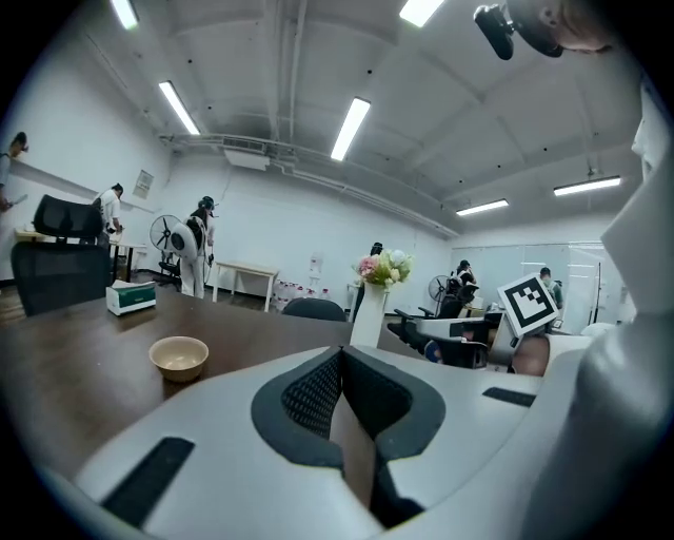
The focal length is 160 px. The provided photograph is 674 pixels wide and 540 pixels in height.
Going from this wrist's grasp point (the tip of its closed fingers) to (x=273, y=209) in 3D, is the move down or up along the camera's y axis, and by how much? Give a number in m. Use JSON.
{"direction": "up", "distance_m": 1.298}

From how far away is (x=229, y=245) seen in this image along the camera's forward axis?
2871 mm

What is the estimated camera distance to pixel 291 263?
324.6 centimetres

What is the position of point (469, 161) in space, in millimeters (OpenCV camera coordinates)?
(2634, -2147, 2295)

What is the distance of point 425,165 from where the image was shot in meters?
2.827

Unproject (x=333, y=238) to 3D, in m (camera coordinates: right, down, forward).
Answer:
(-0.103, -0.651, 3.438)

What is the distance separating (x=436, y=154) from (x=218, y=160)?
4.592 m

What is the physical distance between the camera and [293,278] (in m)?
3.262

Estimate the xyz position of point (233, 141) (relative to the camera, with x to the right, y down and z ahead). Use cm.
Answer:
(-190.0, -230.4, 212.0)

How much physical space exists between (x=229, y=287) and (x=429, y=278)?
4.940 meters

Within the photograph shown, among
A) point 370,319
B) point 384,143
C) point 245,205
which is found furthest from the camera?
point 245,205

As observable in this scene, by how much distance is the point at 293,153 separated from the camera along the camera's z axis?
2.555 m

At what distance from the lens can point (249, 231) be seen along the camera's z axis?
2979 mm

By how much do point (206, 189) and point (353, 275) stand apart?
3.752m

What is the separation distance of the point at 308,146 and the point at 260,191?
1370mm

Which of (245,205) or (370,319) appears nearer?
(370,319)

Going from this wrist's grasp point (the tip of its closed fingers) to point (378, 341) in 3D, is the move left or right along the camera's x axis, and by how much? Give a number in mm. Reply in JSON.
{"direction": "right", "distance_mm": 154}

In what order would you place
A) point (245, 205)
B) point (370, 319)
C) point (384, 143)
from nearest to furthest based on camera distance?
point (370, 319), point (384, 143), point (245, 205)

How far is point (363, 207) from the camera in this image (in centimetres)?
359.2

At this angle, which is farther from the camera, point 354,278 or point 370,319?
point 354,278

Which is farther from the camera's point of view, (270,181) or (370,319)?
(270,181)

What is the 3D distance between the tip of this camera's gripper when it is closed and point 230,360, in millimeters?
360

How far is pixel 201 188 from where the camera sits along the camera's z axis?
2575mm

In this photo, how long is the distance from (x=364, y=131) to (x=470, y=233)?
3.823m

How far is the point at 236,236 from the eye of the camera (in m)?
2.910

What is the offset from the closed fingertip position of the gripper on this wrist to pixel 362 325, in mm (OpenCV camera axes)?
(71, 127, 376)

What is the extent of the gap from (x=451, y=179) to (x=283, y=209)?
3.905 meters
